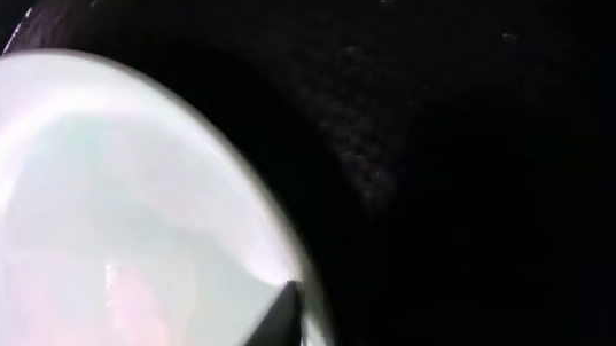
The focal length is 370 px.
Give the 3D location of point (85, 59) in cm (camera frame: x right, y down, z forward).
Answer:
(-7.1, -3.7, 12.1)

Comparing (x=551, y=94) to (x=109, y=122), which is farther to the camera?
(x=109, y=122)

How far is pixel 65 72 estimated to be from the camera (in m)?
0.12

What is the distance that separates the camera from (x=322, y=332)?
99 millimetres

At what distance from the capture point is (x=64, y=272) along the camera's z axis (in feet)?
0.45

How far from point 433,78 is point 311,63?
0.102 ft

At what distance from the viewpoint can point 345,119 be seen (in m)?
0.10

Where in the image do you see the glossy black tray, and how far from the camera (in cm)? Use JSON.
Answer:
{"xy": [474, 142], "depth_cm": 8.4}

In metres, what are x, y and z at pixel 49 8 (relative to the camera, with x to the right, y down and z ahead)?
(-0.090, -0.057, 0.132)

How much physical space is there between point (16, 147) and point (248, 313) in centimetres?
10.9

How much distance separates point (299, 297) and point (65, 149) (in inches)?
4.04

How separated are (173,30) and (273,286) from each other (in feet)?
0.27

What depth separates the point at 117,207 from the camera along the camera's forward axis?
126 mm

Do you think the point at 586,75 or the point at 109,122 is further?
the point at 109,122

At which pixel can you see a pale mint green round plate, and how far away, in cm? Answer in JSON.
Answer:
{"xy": [93, 234], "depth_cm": 13.1}

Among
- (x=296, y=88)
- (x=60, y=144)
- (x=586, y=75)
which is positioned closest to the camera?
(x=586, y=75)

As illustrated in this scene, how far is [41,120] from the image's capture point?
135 mm

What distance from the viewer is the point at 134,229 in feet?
0.41

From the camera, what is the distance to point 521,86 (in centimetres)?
7.9
